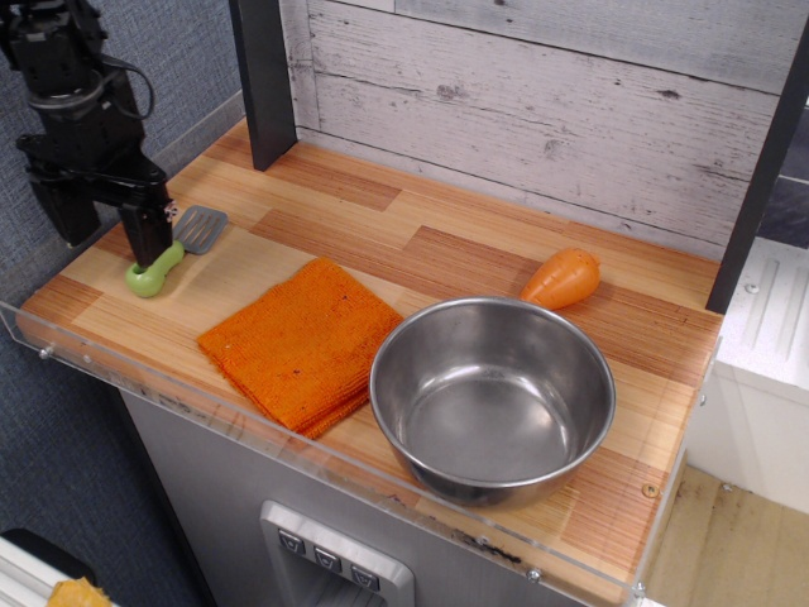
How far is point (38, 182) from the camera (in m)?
0.45
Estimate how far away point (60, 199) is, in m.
0.46
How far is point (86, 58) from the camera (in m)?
0.40
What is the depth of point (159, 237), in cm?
46.9
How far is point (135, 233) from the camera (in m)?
0.44
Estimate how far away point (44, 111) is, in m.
0.40
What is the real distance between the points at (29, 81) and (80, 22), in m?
0.04
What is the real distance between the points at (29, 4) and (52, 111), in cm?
5.9
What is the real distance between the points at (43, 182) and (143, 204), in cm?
7.0
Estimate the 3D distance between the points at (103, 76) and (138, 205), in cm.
7.1
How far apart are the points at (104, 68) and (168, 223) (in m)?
0.09
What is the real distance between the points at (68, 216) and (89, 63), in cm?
10.9
